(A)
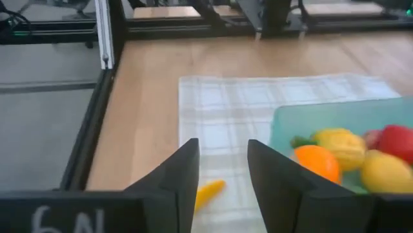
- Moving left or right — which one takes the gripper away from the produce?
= left
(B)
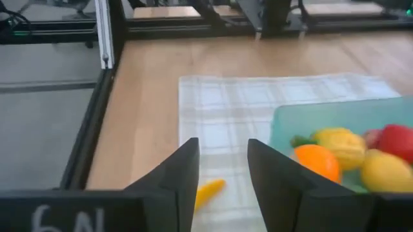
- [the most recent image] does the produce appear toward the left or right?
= right
